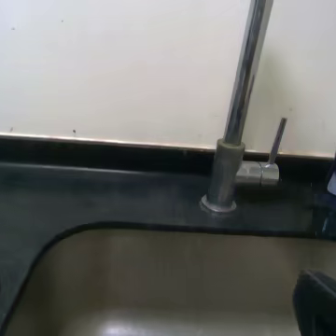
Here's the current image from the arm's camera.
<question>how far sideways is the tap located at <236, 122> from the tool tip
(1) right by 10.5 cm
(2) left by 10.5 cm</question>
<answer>1</answer>
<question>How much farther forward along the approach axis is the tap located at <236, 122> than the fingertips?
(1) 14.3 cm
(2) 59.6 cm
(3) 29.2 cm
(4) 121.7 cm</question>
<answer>3</answer>
